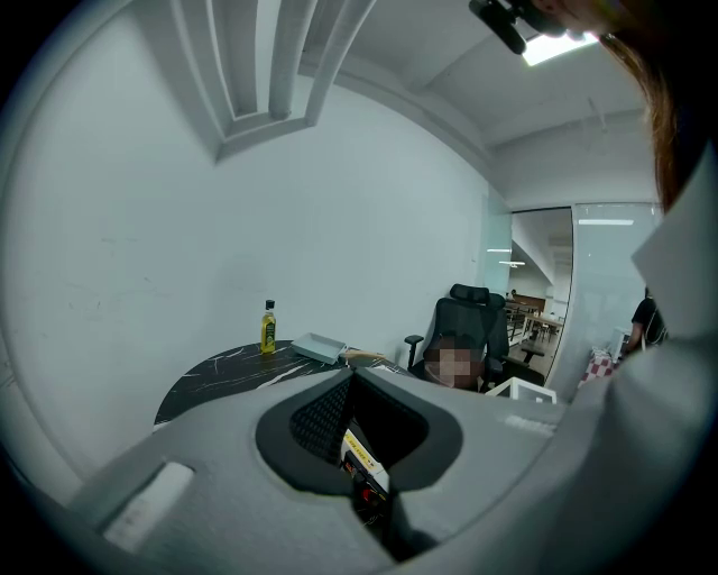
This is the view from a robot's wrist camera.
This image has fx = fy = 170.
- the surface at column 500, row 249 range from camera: 193 cm.
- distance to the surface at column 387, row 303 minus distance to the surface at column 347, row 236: 18 cm.
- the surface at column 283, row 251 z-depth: 92 cm.
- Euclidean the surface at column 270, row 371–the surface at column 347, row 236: 86 cm.
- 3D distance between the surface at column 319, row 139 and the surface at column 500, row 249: 255 cm.
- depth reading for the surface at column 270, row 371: 49 cm.
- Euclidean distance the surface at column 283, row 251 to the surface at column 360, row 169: 77 cm.
